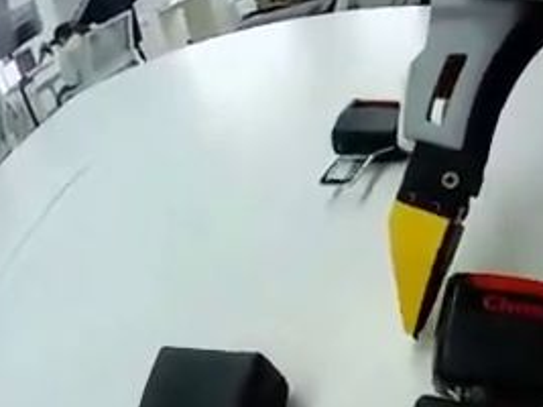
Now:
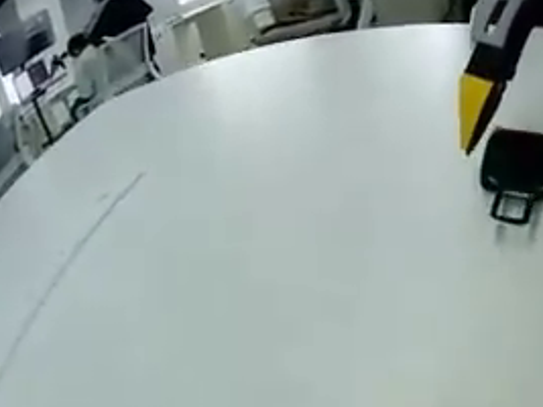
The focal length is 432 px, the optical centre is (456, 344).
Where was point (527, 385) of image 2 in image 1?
[314, 328]
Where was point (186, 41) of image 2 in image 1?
[172, 28]
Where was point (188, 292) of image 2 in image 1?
[95, 260]
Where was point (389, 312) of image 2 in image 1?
[224, 268]
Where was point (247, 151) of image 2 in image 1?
[168, 138]
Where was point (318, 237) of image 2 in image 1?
[194, 209]
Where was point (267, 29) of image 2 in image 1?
[249, 15]
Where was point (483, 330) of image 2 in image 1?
[291, 280]
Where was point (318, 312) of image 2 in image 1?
[175, 271]
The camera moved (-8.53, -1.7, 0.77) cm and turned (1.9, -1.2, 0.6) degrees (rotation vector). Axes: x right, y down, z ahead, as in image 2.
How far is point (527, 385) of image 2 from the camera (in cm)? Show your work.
In image 1: (314, 328)
Lens distortion: too large to triangulate
Estimated depth ≈ 17.1 cm
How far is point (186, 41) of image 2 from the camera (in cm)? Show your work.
In image 1: (172, 28)
Lens distortion: too large to triangulate
Estimated depth ≈ 211.2 cm
